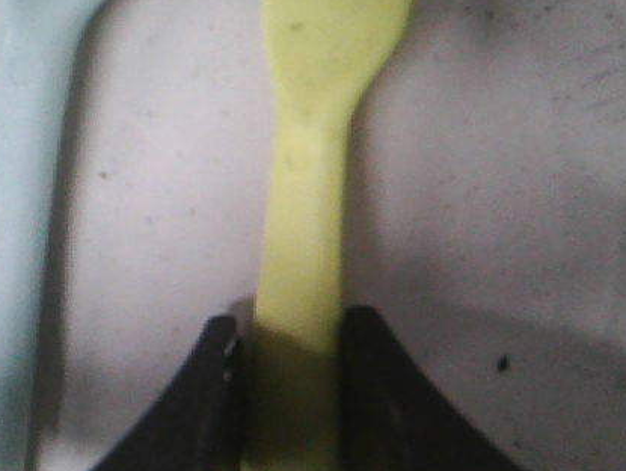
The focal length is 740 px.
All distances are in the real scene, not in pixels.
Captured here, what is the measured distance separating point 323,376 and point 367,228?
0.090 ft

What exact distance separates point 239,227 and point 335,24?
0.038 meters

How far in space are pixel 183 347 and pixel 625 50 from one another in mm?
89

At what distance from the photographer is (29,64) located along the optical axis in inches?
4.43

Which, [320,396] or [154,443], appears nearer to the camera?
[154,443]

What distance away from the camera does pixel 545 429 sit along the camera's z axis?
0.429 feet

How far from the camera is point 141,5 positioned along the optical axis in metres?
0.117

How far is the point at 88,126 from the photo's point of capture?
120mm

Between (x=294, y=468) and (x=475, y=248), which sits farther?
(x=475, y=248)

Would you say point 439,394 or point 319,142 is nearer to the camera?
point 439,394

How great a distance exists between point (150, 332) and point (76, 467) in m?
0.026

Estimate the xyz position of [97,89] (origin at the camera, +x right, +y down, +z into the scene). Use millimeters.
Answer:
(-35, -24, 119)

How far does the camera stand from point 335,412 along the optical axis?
0.092m

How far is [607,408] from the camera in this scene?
0.427 ft

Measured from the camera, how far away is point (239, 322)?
0.422 feet

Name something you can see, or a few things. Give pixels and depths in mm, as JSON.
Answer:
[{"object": "light blue spoon", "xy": [39, 95], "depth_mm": 113}, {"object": "yellow fork", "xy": [332, 50], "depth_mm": 112}]

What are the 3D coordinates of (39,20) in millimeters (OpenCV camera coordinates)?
(-42, -33, 111)

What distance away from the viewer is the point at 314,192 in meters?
0.115
